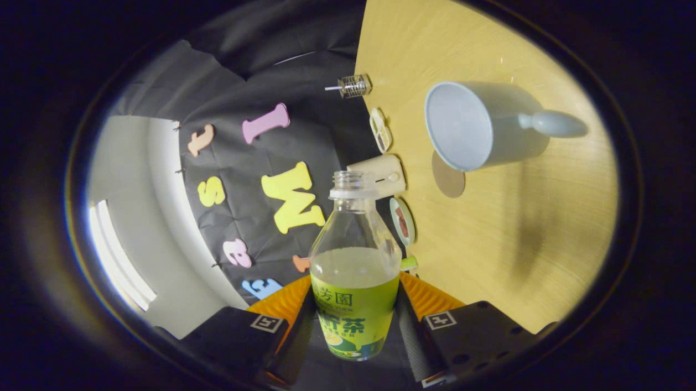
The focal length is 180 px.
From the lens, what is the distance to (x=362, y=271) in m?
0.091

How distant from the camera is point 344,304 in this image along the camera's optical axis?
0.088 meters

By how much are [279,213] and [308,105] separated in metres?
0.631

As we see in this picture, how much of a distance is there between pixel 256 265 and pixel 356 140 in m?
1.010

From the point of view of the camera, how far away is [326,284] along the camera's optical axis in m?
0.092

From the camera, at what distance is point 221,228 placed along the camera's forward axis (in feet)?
2.915

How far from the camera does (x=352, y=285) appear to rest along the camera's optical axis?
8.8 centimetres

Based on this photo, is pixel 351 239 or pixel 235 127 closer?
pixel 351 239

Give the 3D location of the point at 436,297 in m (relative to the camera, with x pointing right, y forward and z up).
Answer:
(0.055, 0.083, -0.072)

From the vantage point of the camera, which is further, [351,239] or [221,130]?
[221,130]

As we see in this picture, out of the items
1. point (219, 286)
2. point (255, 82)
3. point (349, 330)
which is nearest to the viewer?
point (349, 330)

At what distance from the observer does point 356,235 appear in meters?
0.101

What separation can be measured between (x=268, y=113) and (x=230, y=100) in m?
0.338

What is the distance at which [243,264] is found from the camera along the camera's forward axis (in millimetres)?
931

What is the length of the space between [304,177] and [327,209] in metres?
0.204

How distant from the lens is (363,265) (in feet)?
0.306

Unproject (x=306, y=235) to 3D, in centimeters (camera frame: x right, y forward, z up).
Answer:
(-21.2, 87.8, -23.3)

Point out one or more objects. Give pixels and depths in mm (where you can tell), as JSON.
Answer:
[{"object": "round brown coaster", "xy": [449, 180]}, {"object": "small round dish", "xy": [403, 220]}, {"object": "pale cup", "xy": [478, 127]}, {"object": "wooden table", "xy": [489, 229]}, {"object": "bottle", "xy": [354, 274], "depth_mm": 91}]
